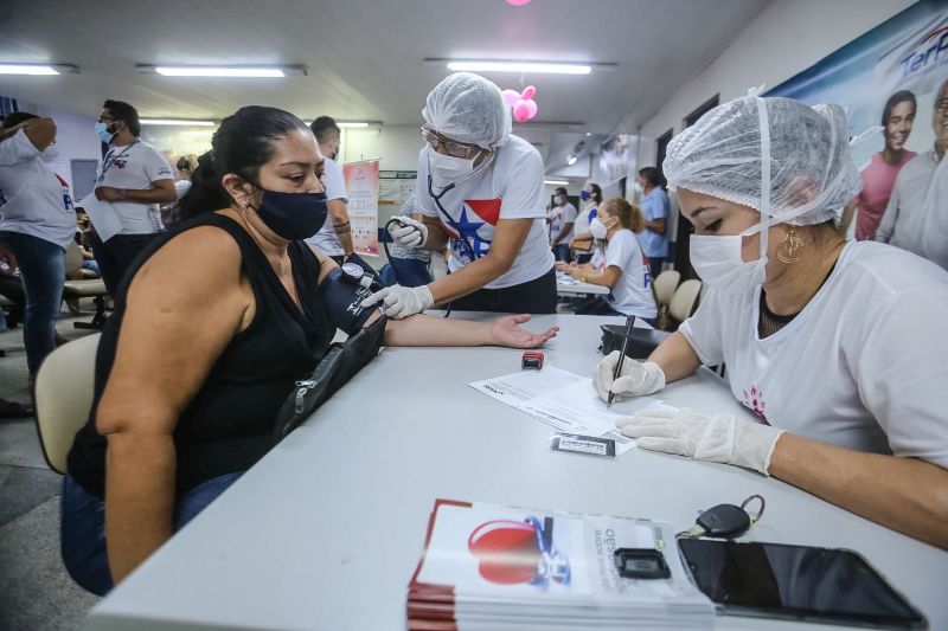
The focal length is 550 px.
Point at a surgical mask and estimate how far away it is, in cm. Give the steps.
Position in the image: (726, 262)
Edge pixels: (690, 245), (764, 278)
Size in pixels = sqrt((764 - 690)^2 + (278 - 245)^2) = 81 px
True size: about 12.2 cm
Depth = focal length * true size / size in pixels = 550 * 12.2 / 81 = 82.8 cm
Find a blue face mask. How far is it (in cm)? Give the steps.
Position in the image: (293, 213)
Edge pixels: (256, 210), (325, 217)
Size in pixels = sqrt((325 - 256)^2 + (217 - 210)^2) = 69 px
True size: about 11.1 cm
Depth = focal length * true size / size in pixels = 550 * 11.1 / 69 = 88.5 cm
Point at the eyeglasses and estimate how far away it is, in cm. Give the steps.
Position in the image: (447, 143)
Edge pixels: (422, 134), (472, 152)
Size in pixels = sqrt((472 - 422)^2 + (152 - 134)^2) = 53 px
True size: about 12.8 cm
Depth = focal length * true size / size in pixels = 550 * 12.8 / 53 = 132.8 cm
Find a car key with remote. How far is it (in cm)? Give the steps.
Position in the image: (725, 520)
Edge pixels: (679, 535), (766, 506)
Size in pixels = sqrt((766 - 679)^2 + (535 - 506)^2) = 92 px
True size: about 9.1 cm
Depth = focal length * true size / size in pixels = 550 * 9.1 / 92 = 54.4 cm
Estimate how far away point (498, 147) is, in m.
1.359
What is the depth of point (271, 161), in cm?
85.3
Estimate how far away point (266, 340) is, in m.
0.790
